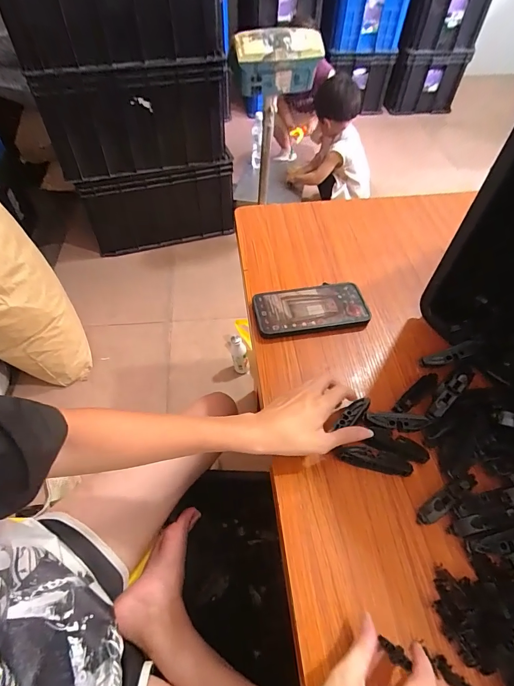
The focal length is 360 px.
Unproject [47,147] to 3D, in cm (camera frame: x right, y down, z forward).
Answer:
(-102.8, -93.5, 187.3)

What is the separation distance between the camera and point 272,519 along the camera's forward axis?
0.714 m

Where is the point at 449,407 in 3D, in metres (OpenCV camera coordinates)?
(0.227, 0.080, 0.424)

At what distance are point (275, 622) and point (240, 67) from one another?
1.434m

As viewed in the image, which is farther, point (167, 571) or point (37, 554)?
point (167, 571)

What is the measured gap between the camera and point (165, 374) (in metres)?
1.231

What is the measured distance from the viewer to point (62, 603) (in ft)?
1.260

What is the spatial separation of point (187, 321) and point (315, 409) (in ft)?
3.606

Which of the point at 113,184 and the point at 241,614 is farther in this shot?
the point at 113,184

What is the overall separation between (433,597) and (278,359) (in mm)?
313

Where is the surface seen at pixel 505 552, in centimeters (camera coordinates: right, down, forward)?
(23.7, 20.1, 32.5)

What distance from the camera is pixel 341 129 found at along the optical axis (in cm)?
160.6

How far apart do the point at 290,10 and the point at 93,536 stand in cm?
284.7

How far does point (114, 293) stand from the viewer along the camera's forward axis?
148.0cm

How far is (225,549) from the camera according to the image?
0.681 metres

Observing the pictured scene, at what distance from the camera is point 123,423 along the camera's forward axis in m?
0.339

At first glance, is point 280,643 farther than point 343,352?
Yes

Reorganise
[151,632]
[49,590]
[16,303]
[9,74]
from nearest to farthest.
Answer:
[49,590] < [151,632] < [16,303] < [9,74]

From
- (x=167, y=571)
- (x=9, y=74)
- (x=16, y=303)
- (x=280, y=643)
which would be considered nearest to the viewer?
(x=167, y=571)

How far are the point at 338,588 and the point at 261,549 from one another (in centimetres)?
41.8

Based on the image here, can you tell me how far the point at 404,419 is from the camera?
0.414 meters

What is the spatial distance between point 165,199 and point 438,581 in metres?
1.651

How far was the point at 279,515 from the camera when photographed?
1.163 feet
